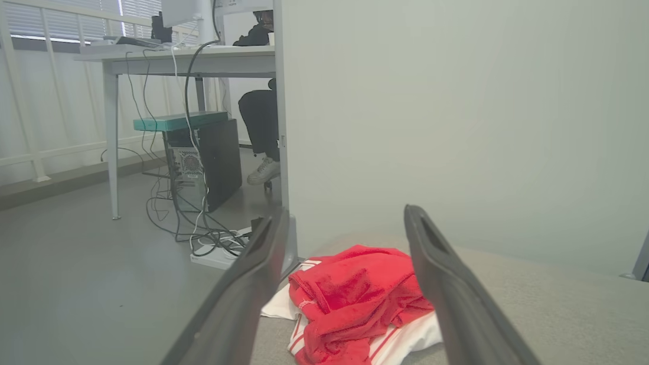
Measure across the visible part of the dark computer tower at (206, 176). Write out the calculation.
Actual size ≈ 45.2 cm
Edge pixels: (199, 127), (211, 210)
Size in the image = √((211 − 199)² + (210 − 127)²) = 84 px
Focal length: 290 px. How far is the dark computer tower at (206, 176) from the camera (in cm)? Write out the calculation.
Distance = focal length × actual size / size in the image = 290 × 45.2 / 84 = 156.0 cm
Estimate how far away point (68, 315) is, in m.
0.849
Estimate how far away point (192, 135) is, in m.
1.404
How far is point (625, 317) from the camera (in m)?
0.355
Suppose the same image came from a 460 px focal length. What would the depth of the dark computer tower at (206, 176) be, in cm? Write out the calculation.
Distance = focal length × actual size / size in the image = 460 × 45.2 / 84 = 247.5 cm
